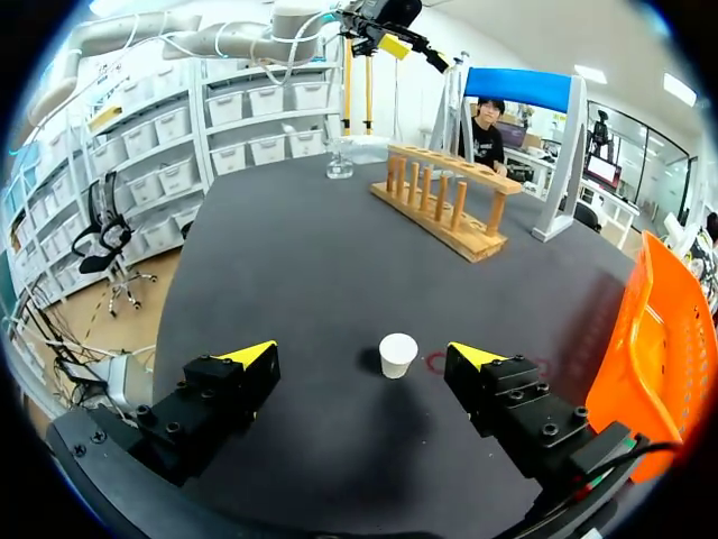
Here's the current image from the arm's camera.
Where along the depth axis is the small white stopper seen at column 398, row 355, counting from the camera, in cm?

The distance from the camera to the small white stopper seen at column 398, row 355 is 12 cm.

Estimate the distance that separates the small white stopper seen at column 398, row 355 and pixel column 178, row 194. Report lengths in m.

Measured point to point, the small white stopper seen at column 398, row 355 and pixel column 178, row 194 are 2.02 m apart.

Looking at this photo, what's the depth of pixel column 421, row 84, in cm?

The distance between the lens and pixel column 421, row 84 is 227 cm.

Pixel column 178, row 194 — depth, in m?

Relative to the camera, pixel column 178, row 194 sits at a depth of 1.38 m.

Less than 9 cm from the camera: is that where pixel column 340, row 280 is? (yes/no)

No.

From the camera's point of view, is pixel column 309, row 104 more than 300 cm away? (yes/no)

No.

